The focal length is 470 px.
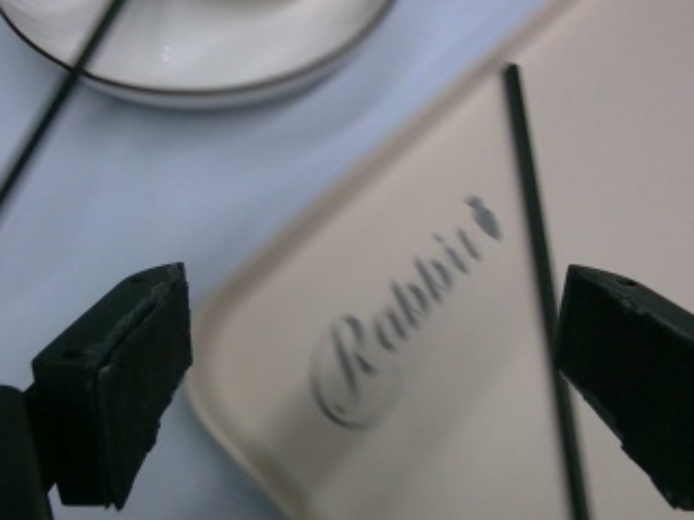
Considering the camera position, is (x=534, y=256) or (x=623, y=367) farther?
(x=534, y=256)

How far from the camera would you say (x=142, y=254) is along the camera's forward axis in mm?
179

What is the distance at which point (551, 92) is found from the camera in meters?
0.22

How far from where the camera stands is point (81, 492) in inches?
2.54

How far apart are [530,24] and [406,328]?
16.1 centimetres

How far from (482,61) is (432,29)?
0.04m

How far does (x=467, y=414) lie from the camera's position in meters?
0.16

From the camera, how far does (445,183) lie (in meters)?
0.20

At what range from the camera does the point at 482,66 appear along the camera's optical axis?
8.39 inches

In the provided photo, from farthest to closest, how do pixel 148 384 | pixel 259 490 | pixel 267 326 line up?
pixel 267 326, pixel 259 490, pixel 148 384

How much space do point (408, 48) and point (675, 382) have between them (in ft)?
0.66

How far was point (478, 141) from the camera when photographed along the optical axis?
20.6 centimetres

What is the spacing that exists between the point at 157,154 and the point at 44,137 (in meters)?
0.05

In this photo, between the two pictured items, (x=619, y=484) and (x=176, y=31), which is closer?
(x=619, y=484)

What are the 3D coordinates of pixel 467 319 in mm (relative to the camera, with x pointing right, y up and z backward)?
(44, -22, -174)

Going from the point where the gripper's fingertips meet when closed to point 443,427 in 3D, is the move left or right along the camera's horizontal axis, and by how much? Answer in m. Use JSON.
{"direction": "right", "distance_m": 0.026}

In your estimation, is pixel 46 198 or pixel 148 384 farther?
pixel 46 198

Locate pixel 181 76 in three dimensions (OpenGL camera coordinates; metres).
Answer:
(-0.072, 0.080, -0.203)

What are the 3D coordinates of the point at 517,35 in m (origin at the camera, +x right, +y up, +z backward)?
(0.080, 0.105, -0.222)

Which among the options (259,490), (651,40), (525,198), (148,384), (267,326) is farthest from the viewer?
(651,40)

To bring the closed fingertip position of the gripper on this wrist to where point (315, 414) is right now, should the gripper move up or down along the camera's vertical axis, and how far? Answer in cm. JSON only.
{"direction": "down", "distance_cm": 4.4}

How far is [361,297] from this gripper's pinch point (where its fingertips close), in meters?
0.06

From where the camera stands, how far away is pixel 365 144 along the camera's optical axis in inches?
8.09

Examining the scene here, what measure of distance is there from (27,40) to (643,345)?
220 millimetres

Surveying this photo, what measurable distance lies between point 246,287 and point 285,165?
0.06 metres

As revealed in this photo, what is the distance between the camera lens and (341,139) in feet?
0.68

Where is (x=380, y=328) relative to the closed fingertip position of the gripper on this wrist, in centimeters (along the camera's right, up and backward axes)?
(0.6, -1.7, -5.7)
